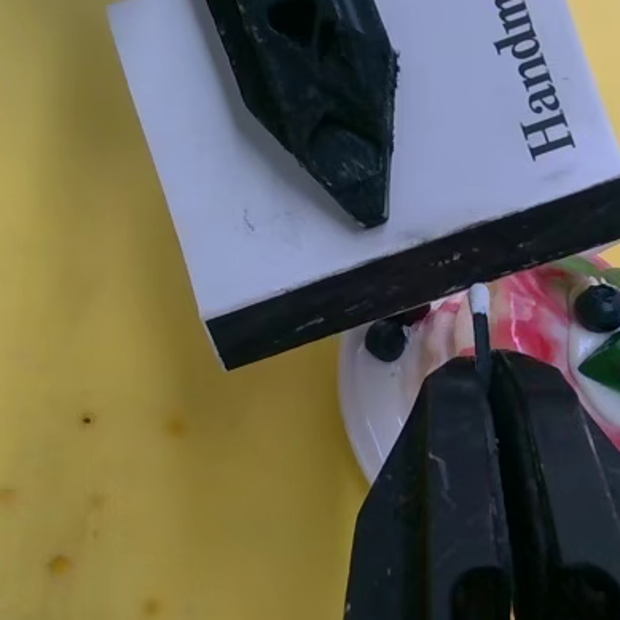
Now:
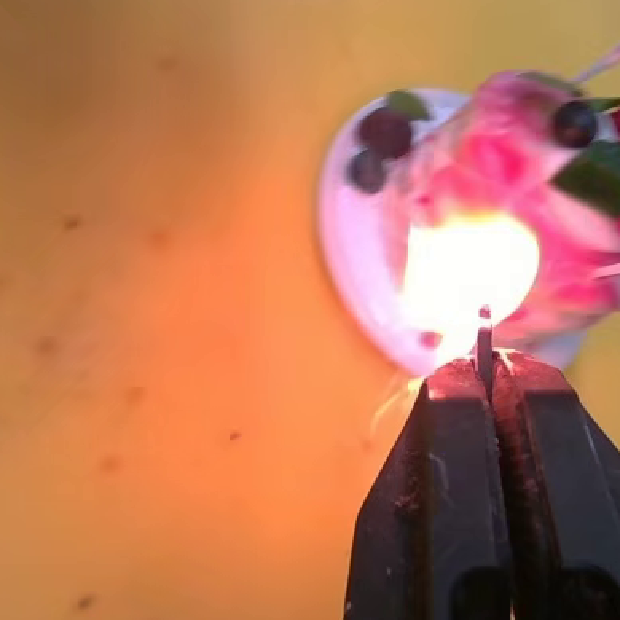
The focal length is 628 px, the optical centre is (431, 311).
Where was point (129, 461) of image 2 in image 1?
out of view
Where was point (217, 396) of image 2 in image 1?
[239, 592]
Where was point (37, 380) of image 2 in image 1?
[49, 601]
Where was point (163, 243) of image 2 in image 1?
[180, 428]
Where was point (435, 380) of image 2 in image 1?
on the gripper
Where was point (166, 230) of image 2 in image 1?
[183, 413]
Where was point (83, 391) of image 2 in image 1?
[99, 606]
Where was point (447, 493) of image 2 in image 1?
on the gripper
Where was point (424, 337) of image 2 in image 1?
hidden
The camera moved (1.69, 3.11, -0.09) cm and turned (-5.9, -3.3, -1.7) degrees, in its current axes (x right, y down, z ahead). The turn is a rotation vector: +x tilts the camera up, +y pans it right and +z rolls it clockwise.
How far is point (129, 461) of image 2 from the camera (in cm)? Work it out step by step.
Same point in image 1: out of view, so can't triangulate
Estimated depth ~ 15.8 cm
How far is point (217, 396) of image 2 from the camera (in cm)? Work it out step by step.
Same point in image 1: (239, 592)
Lens distortion: small
Without the rotation = (239, 592) rotated by (5.9, 3.3, 1.7) degrees = (278, 509)
Shift in y = 509 - 396 = 113 px
Pixels from centre = 509 - 311 = 198 px
Depth = (focal length * move down - pixels from centre * move ahead) / shift = (628 * 3.11 - 198 * (-0.09)) / 113 = (1953.08 - (-17.82)) / 113 = 1970.9 / 113 = 17.4 cm
